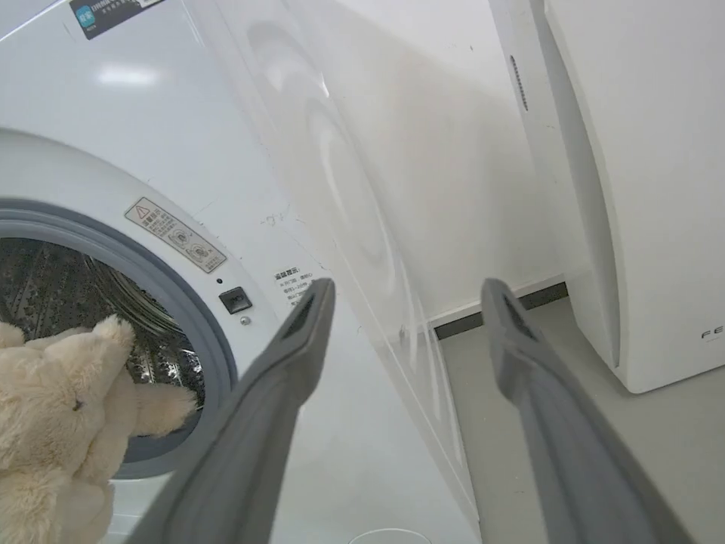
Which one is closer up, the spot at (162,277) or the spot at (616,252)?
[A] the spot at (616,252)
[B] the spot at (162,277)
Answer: [B] the spot at (162,277)
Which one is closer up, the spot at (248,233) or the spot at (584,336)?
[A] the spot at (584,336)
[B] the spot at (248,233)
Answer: [B] the spot at (248,233)
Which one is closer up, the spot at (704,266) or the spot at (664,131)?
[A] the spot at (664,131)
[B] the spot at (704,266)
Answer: [A] the spot at (664,131)
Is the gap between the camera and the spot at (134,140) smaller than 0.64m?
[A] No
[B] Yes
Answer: [B] Yes
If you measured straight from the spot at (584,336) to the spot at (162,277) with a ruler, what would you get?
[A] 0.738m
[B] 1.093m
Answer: [A] 0.738m
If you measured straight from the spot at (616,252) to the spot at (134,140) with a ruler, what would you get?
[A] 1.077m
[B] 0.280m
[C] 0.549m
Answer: [C] 0.549m
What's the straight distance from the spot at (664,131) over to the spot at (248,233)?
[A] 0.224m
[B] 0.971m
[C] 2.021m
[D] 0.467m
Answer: [D] 0.467m
